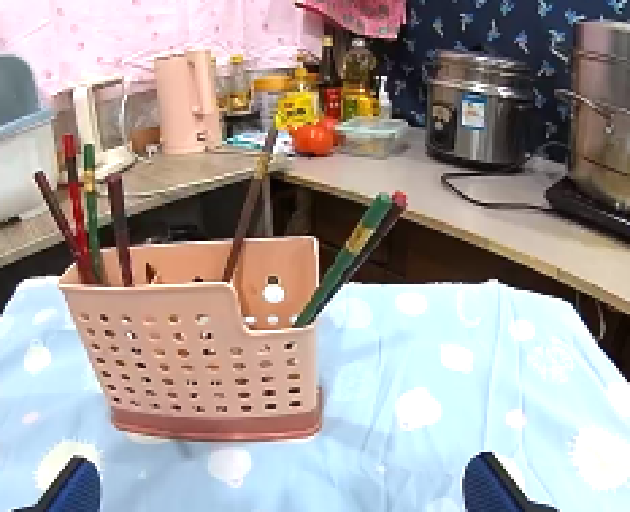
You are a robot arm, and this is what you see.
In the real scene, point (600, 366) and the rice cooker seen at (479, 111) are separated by 658 mm, point to point.
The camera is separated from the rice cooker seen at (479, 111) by 885 mm.
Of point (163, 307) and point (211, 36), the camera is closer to point (163, 307).
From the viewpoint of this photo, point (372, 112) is 1205 mm away.
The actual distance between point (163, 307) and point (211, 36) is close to 1061 mm.
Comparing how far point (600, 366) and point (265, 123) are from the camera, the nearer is point (600, 366).
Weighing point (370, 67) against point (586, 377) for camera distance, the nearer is point (586, 377).
